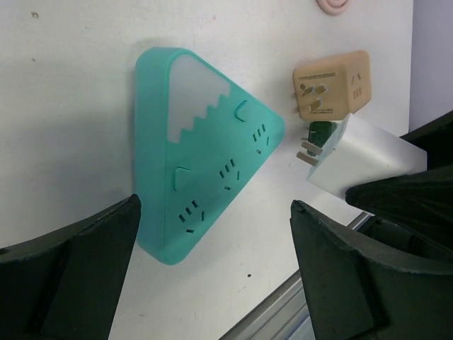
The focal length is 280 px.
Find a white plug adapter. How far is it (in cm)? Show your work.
Position in the image: (361, 154)
Endpoints: (348, 114), (371, 181)
Span in pixels = sqrt((371 - 348)^2 + (181 - 114)^2) = 71 px
Actual span: about 4.6 cm
Distance = focal length * actual span / span in pixels = 280 * 4.6 / 71 = 18.1 cm
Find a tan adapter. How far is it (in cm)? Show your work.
Position in the image: (333, 85)
Endpoints: (296, 94), (370, 81)
Span in pixels = sqrt((370 - 296)^2 + (94 - 81)^2) = 75 px
Actual span: about 7.4 cm
Distance = focal length * actual span / span in pixels = 280 * 7.4 / 75 = 27.6 cm
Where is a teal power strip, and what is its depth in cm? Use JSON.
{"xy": [205, 134], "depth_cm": 17.5}
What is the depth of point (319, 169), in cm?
19.3
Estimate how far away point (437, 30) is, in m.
0.54
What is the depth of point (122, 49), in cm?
17.4
